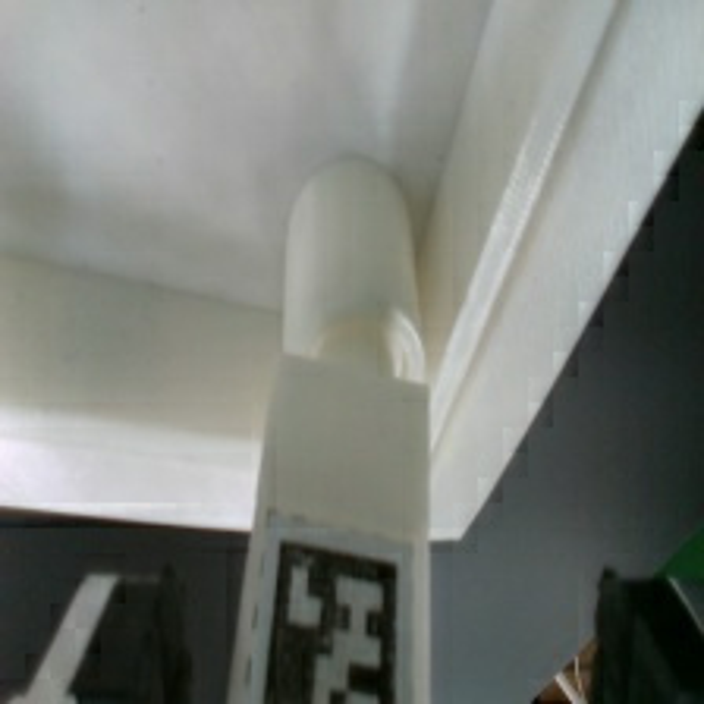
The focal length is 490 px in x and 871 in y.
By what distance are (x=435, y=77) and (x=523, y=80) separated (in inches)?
1.00

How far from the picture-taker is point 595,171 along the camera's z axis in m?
0.090

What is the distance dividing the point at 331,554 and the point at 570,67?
5.9cm

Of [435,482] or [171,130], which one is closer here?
[171,130]

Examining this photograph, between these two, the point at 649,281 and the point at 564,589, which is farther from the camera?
the point at 564,589

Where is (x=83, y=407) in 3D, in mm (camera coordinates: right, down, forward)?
(-64, 8, 116)

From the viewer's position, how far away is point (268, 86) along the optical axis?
108 millimetres

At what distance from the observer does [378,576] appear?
0.274ft

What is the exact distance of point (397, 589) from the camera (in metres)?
0.083

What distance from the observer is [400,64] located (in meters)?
0.107

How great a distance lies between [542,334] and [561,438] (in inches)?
3.41

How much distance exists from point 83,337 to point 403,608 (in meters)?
0.089

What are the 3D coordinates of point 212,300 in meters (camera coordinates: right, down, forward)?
(-0.040, -0.007, 0.136)

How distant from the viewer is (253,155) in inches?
4.55

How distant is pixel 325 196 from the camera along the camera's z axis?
115 millimetres

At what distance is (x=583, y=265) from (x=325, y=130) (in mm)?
58

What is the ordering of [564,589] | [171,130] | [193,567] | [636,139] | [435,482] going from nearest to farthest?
[636,139] < [171,130] < [435,482] < [193,567] < [564,589]

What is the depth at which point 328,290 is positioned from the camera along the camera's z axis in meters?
0.106

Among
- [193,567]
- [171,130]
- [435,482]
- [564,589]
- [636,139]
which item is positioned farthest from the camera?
[564,589]

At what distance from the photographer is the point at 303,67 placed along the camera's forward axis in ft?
0.349

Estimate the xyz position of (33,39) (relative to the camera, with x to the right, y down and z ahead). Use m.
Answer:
(-0.065, -0.035, 0.099)
